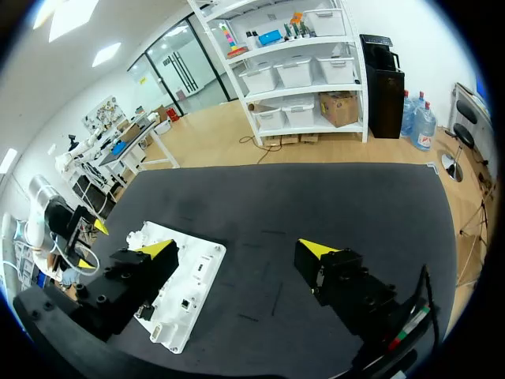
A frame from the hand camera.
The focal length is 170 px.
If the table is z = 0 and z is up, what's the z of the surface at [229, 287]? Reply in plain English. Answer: It's 0.0 inches up.
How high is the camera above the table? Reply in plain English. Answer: The camera is at 10.7 inches.
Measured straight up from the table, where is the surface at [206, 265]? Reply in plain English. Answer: Its height is 1.0 inches.
